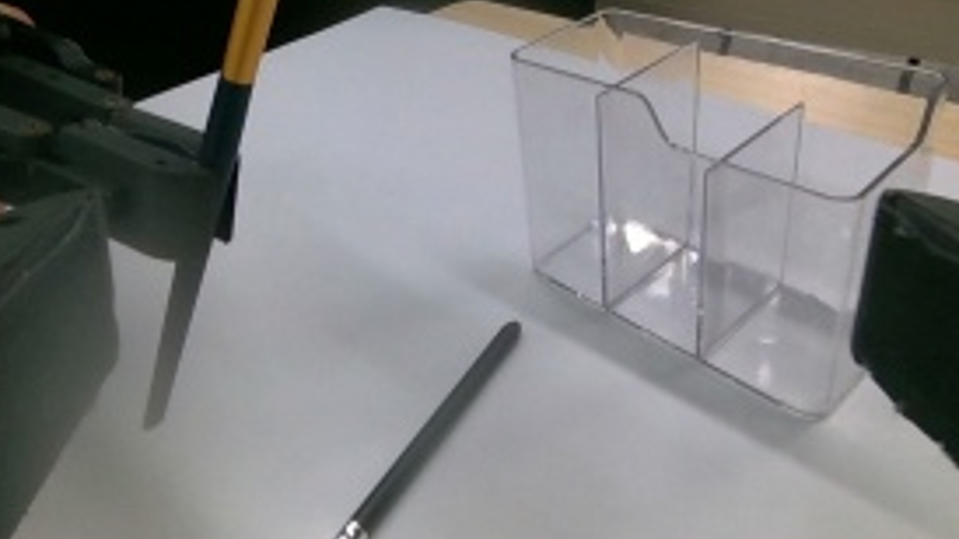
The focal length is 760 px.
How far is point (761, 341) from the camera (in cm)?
24.2
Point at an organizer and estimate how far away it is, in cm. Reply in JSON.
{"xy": [743, 155], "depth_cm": 24.2}
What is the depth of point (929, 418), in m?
0.079
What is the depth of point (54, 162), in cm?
17.5
